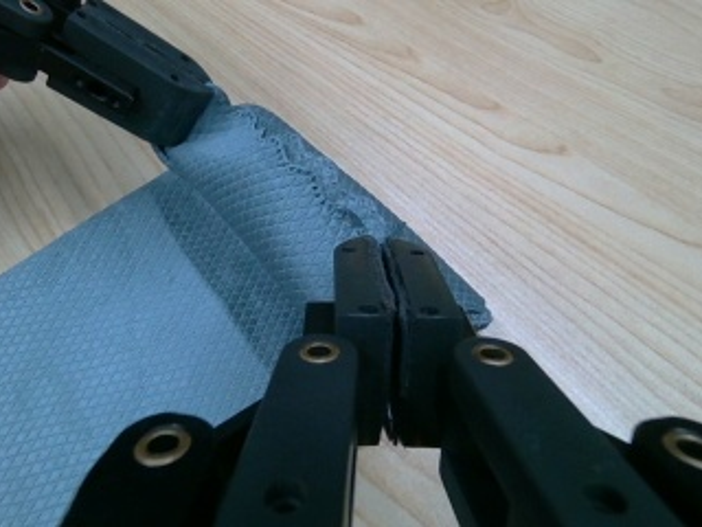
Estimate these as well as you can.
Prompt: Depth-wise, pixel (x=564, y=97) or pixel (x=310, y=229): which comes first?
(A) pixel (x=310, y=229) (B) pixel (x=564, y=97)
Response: (A)

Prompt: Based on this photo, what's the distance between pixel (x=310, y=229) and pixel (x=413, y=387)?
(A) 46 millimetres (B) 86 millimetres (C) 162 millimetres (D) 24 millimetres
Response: (A)

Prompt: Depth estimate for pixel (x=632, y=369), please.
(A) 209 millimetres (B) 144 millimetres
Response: (B)

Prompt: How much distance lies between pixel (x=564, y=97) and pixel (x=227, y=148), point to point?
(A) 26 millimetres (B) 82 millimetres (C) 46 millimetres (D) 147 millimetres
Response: (D)

